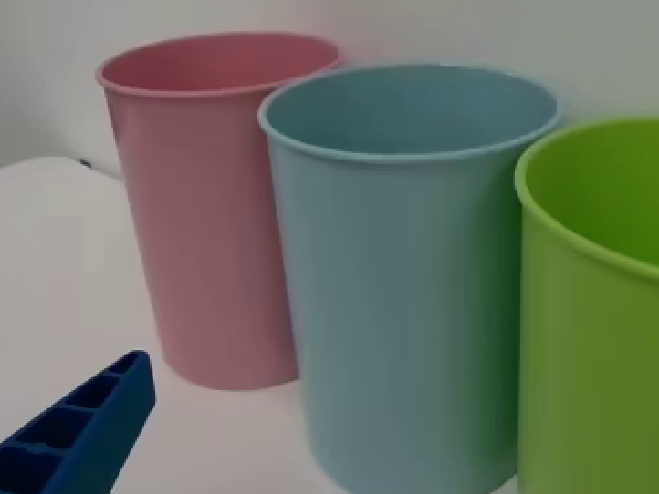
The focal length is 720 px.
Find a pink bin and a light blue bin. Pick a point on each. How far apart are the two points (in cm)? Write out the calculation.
Pink bin: at (192, 150), depth ≈ 42.7 cm
Light blue bin: at (398, 223), depth ≈ 33.5 cm
Offset in the image plane ≈ 13.0 cm
Depth offset = 42.7 − 33.5 = 9.2 cm
Straight-line distance = √(offset in the image plane² + depth offset²) = √(13.0² + 9.2²) = 15.9 cm
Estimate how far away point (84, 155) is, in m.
0.86
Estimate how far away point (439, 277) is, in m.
0.35
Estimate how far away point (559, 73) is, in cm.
43.8
